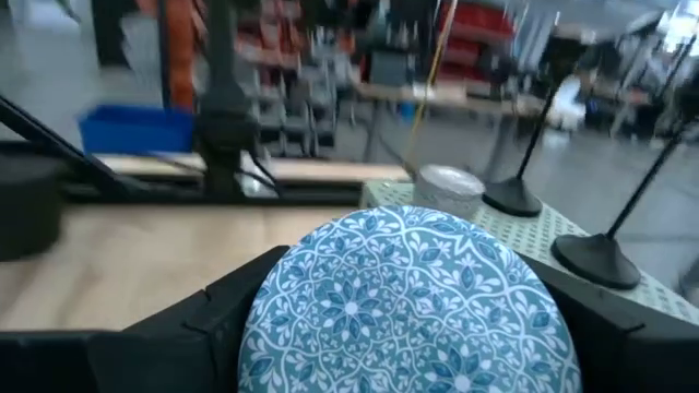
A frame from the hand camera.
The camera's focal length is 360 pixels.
At what distance from the camera does the point at (603, 203) appear? Roughly is fine. 320 centimetres, roughly.
Where in the image do you see the blue patterned candle, and how far from the camera (in cm)? (410, 300), 7 centimetres
